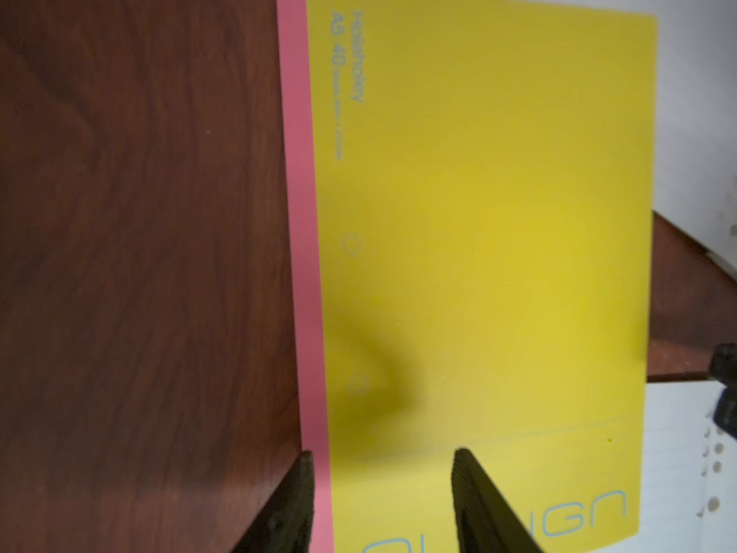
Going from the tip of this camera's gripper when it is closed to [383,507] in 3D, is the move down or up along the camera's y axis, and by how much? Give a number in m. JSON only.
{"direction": "down", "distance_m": 0.031}

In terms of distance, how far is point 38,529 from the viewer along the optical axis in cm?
10.5

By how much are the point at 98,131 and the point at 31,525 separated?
120 millimetres

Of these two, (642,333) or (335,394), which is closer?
(335,394)

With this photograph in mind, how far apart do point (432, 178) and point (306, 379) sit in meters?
0.09

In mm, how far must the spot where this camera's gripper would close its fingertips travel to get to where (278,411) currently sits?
45

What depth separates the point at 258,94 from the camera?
11.1 centimetres

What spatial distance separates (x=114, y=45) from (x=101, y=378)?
101 mm

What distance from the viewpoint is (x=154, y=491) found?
111 mm

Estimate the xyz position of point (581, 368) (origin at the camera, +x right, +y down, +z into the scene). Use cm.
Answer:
(9.4, 3.8, 12.9)

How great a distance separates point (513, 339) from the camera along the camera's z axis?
118mm

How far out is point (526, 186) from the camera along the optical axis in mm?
121

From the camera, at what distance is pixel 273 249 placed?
114mm

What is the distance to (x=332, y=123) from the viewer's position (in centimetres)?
11.2

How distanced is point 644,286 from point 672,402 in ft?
0.19

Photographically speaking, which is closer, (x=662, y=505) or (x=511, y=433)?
(x=511, y=433)

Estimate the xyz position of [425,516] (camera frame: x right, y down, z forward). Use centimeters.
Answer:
(2.3, 9.0, 12.1)

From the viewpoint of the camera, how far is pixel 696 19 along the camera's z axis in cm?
13.5

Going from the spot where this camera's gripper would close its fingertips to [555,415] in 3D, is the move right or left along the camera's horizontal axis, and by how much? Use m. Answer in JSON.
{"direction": "right", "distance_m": 0.073}

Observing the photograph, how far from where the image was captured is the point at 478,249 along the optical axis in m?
0.12

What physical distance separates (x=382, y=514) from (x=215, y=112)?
149 mm

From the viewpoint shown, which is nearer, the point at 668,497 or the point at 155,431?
the point at 155,431

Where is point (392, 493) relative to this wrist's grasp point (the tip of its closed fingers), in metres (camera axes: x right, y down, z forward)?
(0.003, 0.026, 0.023)

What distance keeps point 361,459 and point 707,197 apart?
7.80 inches

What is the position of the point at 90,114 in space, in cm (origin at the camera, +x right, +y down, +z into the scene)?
(-8.7, -4.8, 10.5)
